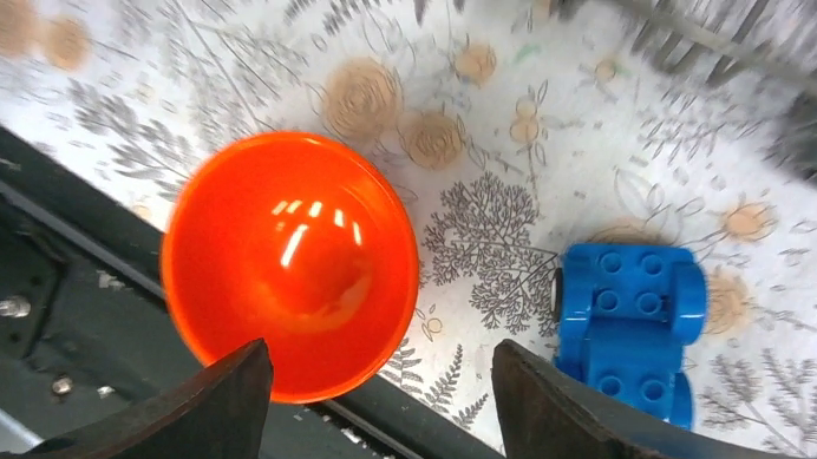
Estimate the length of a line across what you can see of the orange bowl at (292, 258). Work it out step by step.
Real size ≈ 11.1 cm
Edges: (178, 204), (407, 325)
Size in the image = √((407 − 178)² + (325 − 204)²) = 259 px
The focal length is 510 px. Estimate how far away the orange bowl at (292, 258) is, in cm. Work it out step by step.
Depth = focal length × real size ÷ size in the image = 510 × 11.1 ÷ 259 = 21.9 cm
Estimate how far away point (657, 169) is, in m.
0.226
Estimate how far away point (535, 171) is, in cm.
23.7
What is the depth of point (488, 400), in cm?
25.6
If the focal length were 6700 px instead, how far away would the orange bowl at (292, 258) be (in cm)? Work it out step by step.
Depth = focal length × real size ÷ size in the image = 6700 × 11.1 ÷ 259 = 287.1 cm
